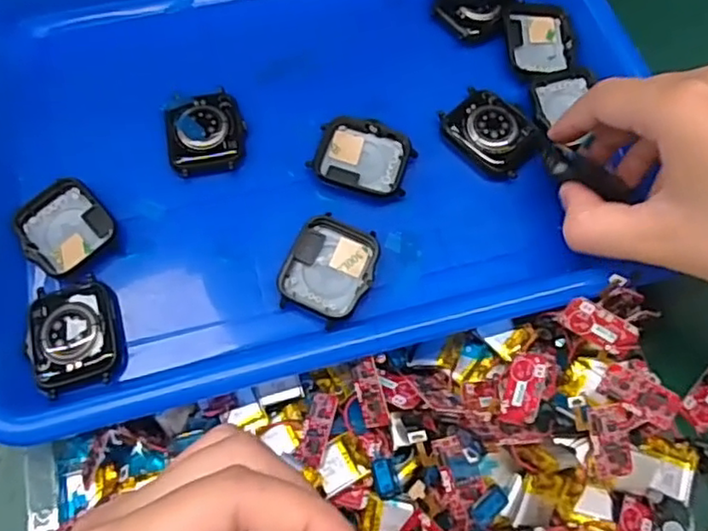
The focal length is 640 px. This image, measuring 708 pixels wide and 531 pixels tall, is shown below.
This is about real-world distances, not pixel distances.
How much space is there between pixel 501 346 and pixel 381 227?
0.244 feet

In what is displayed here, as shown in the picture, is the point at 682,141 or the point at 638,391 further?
the point at 638,391

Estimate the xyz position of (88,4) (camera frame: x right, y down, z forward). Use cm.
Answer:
(-14.4, -14.0, 32.5)

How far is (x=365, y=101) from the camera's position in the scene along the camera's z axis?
0.32m

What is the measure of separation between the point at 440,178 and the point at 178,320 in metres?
0.14

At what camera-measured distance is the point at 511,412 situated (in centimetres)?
26.1

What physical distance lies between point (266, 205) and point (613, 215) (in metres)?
0.15

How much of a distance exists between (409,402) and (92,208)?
16.6cm

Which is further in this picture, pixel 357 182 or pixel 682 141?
pixel 357 182

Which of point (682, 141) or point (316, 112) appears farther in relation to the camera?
point (316, 112)

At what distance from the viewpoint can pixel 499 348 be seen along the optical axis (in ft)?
0.92

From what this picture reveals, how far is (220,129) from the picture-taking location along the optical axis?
11.76 inches

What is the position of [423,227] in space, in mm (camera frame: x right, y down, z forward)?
(32, -19, 300)

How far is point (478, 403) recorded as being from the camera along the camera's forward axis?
266mm

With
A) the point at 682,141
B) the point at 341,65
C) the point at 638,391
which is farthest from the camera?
the point at 341,65

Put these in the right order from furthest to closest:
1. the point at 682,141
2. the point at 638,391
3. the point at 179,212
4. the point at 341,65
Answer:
the point at 341,65
the point at 179,212
the point at 638,391
the point at 682,141

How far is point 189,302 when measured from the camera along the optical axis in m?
0.28

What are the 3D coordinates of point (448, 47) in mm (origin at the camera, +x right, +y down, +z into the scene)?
(51, -117, 334)

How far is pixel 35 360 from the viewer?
26.1 centimetres

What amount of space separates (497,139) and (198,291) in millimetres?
157

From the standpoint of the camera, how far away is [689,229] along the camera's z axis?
0.762 feet

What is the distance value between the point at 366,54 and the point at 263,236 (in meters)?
0.12

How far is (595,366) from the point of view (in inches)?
10.94
